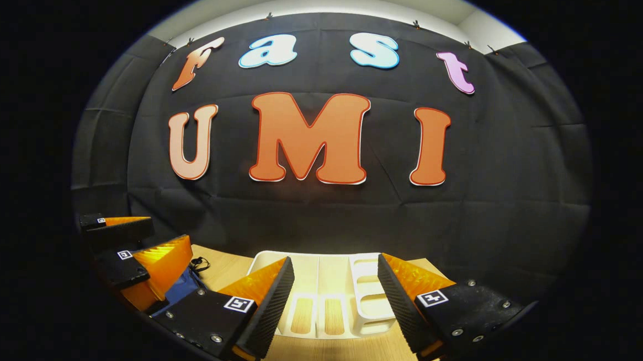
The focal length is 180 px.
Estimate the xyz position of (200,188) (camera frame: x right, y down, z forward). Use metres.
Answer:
(-0.450, 0.031, 0.543)

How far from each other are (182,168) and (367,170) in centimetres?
67.4

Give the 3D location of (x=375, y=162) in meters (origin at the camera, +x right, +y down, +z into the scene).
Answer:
(0.157, -0.061, 0.500)

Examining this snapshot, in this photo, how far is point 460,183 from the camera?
1.680ft

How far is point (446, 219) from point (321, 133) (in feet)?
1.916

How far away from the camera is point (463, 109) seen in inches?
18.13

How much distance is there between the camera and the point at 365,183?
51.5 cm

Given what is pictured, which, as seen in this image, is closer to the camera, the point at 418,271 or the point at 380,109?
the point at 418,271

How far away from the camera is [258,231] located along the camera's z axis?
584mm

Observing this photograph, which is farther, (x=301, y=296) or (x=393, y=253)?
(x=393, y=253)

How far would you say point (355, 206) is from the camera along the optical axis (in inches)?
21.13

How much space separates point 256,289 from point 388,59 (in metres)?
0.729

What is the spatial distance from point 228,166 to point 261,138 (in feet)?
0.510

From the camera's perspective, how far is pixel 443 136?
47.9 cm

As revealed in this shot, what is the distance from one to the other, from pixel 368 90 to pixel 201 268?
935 millimetres

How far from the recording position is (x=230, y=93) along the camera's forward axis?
0.481 m

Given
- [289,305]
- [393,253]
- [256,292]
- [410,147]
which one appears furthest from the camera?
[393,253]

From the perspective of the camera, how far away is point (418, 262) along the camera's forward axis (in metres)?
0.580

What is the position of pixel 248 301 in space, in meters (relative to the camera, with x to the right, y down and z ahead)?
(-0.039, 0.071, 0.065)

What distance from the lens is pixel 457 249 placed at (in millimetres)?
567

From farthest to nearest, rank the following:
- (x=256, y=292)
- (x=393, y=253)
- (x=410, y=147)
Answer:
1. (x=393, y=253)
2. (x=410, y=147)
3. (x=256, y=292)

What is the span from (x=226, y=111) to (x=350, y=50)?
0.489 m
